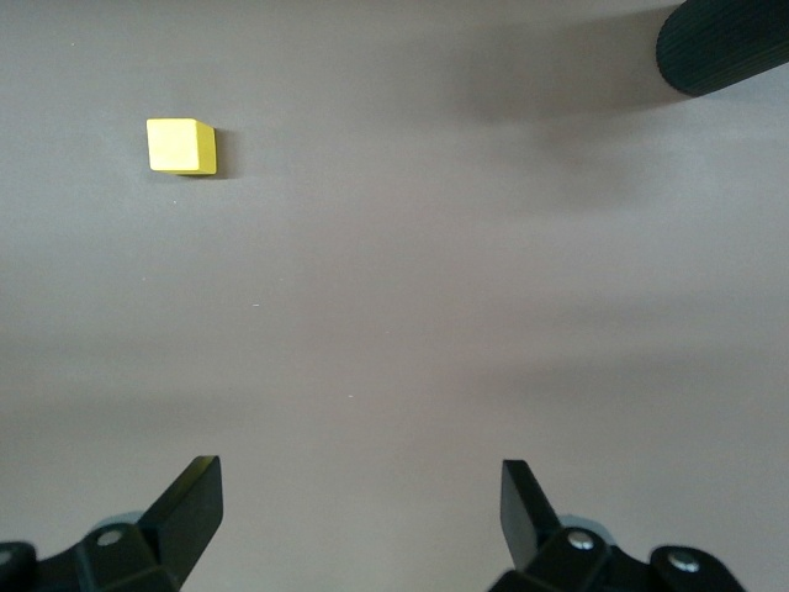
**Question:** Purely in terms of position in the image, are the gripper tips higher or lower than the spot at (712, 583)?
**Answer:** Higher

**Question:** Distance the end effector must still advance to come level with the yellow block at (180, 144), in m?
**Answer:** 0.328 meters

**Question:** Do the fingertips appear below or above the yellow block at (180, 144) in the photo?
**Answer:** Below

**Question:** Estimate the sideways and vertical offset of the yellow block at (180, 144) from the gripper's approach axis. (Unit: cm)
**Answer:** Left: 20.0 centimeters / up: 17.4 centimeters

